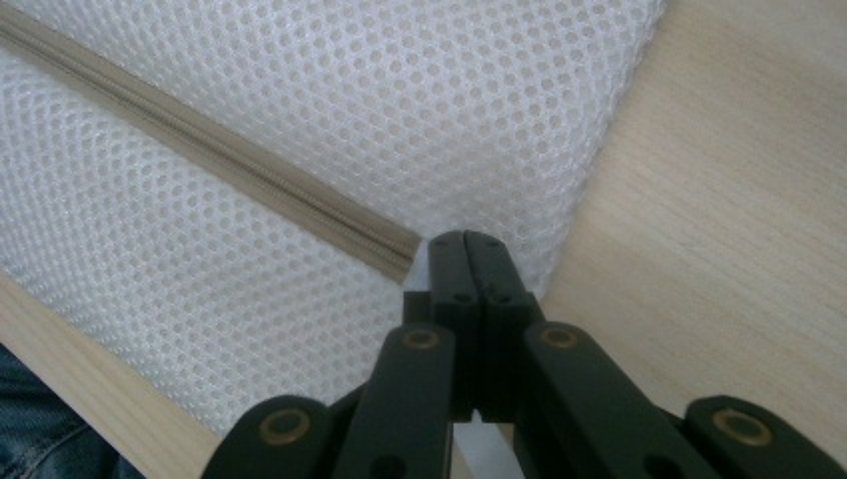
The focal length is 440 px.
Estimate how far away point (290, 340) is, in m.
0.101
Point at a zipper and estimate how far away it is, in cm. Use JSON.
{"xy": [366, 234], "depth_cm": 10.1}
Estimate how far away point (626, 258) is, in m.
0.107
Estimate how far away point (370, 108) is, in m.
0.112
